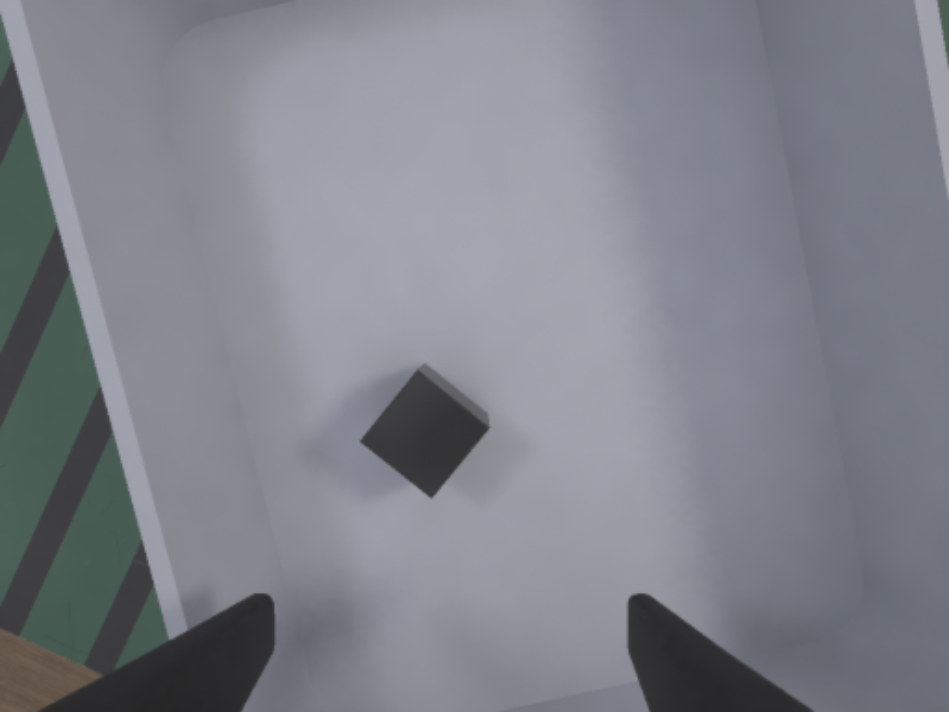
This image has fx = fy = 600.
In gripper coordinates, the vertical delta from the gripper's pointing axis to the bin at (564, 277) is 0.090 meters up.
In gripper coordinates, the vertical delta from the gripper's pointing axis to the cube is 0.039 meters up.
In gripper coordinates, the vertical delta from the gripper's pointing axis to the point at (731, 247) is 0.101 meters up.
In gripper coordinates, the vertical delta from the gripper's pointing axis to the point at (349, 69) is 0.163 meters up.
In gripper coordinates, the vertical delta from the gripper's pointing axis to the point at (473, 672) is 0.057 meters down.
